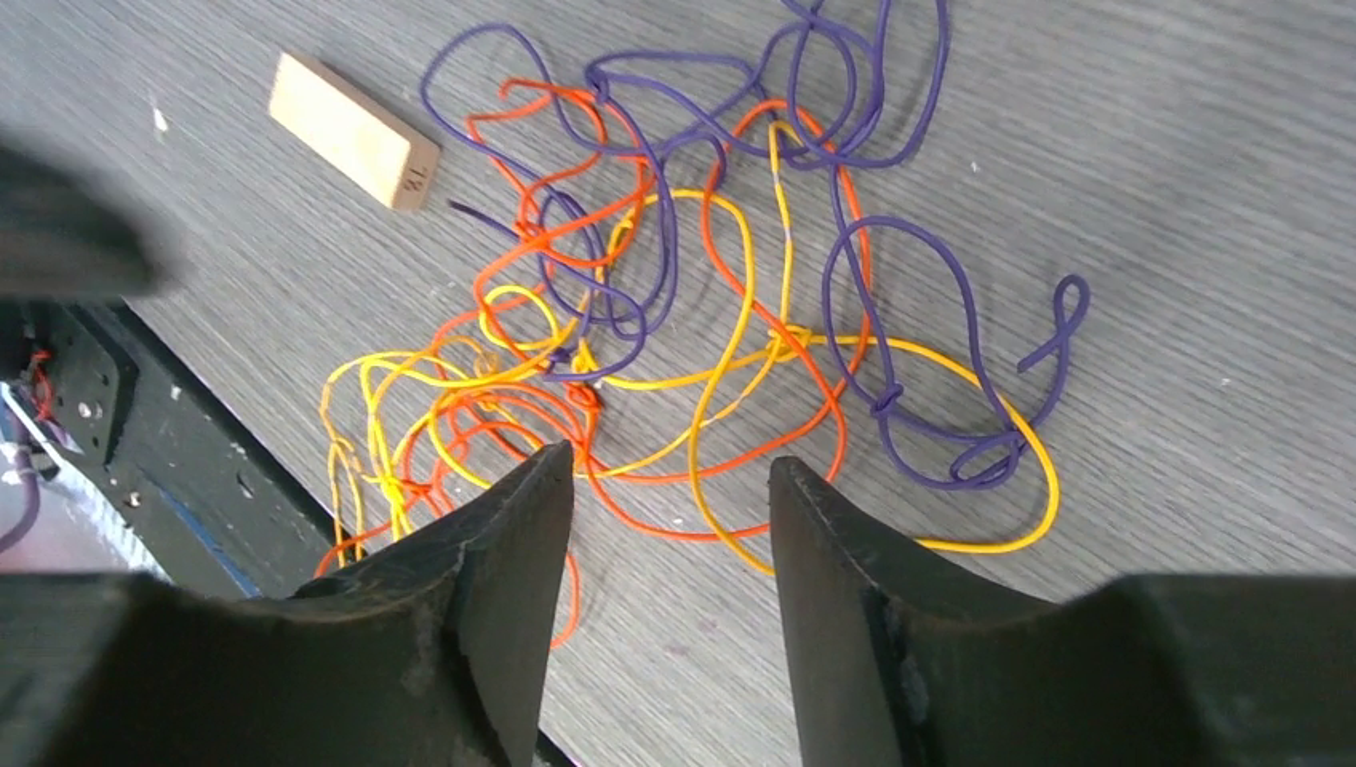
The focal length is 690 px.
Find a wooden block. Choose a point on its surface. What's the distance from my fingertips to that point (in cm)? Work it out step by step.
Where the fingertips would meet: pixel (667, 464), depth ≈ 14.9 cm
Wooden block: pixel (360, 136), depth ≈ 23.6 cm
Forward = object depth - fingertip depth = 23.6 - 14.9 = 8.7 cm
Right of the fingertips ≈ -10.8 cm
Down from the fingertips ≈ -10.3 cm
Straight-line distance = √(forward² + right² + down²) = √(8.7² + (-10.8)² + (-10.3)²) = 17.3 cm
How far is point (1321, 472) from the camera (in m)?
0.139
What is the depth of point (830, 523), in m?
0.100
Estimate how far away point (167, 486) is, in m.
0.357
